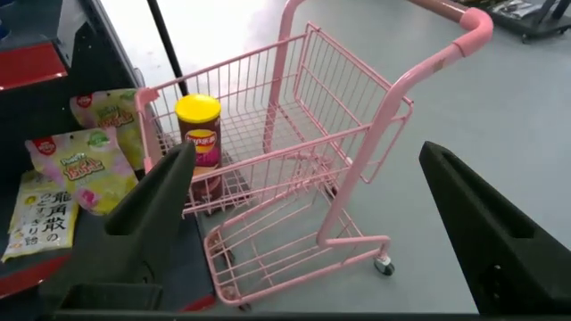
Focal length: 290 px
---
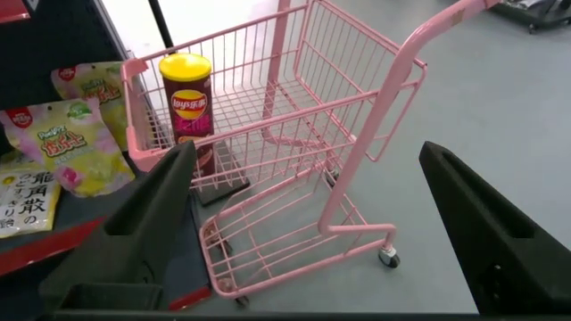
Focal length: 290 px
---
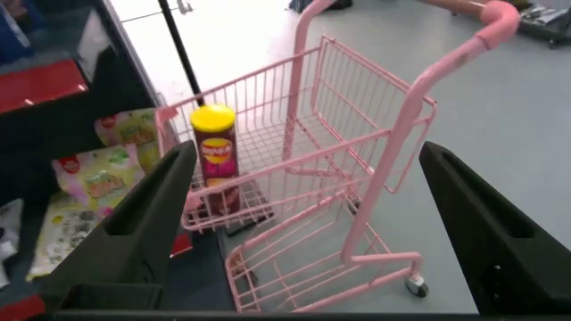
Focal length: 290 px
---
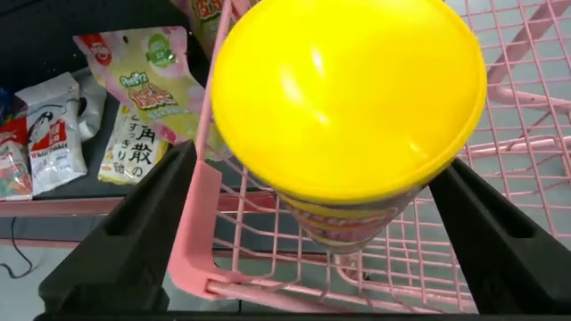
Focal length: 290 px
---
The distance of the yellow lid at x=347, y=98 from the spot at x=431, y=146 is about 2.3cm.
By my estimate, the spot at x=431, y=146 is 7.0cm from the camera.
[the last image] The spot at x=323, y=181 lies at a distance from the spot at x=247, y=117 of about 2.7cm.
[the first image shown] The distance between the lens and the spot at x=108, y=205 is 67.4cm.
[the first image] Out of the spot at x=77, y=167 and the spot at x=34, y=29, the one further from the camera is the spot at x=77, y=167.
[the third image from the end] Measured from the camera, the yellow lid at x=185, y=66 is 41.0cm away.
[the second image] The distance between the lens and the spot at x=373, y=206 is 120.0cm.
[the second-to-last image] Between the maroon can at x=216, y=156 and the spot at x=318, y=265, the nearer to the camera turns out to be the maroon can at x=216, y=156.
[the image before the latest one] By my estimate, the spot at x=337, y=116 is 186.4cm from the camera.
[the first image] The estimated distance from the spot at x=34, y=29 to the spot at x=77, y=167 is 30.5cm.
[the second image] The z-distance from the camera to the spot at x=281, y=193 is 122.4cm.
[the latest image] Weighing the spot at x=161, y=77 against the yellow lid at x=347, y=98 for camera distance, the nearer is the yellow lid at x=347, y=98.
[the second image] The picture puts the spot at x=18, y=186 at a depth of 63.6cm.
